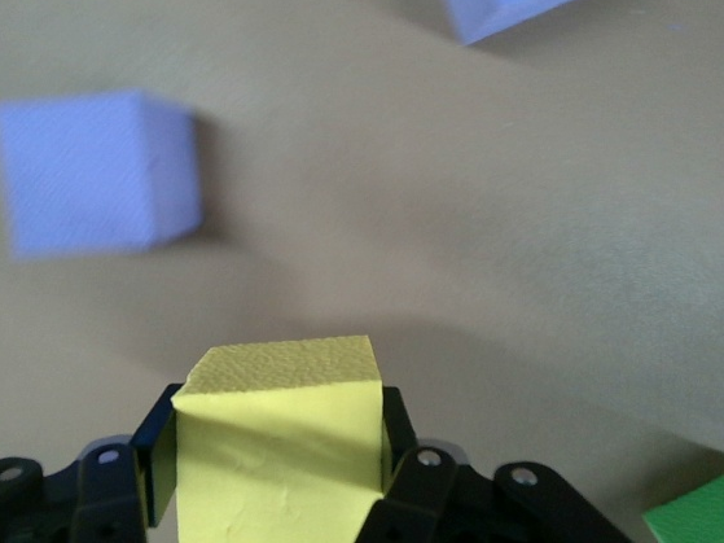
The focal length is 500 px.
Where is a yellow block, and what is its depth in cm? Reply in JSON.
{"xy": [279, 419], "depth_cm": 13.5}
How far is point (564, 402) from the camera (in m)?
0.255
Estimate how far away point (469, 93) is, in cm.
23.6
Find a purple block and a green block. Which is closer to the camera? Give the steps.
Purple block: at (97, 167), depth ≈ 19.5 cm
Green block: at (693, 517), depth ≈ 24.6 cm
Comparison: 19.5 < 24.6
Closer to the camera: purple block
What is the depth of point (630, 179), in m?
0.236
